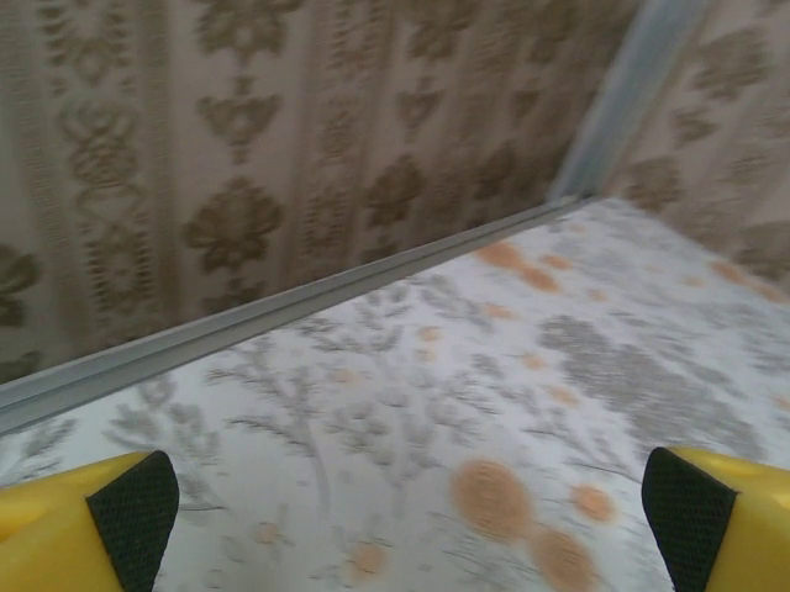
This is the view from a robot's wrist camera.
Q: The metal rail seen at <309, 308> right of the gripper?
A: No.
Q: If we only count the gripper's forward direction, how far is the metal rail seen at <309, 308> from the fingertips? Round it.
A: About 20cm.
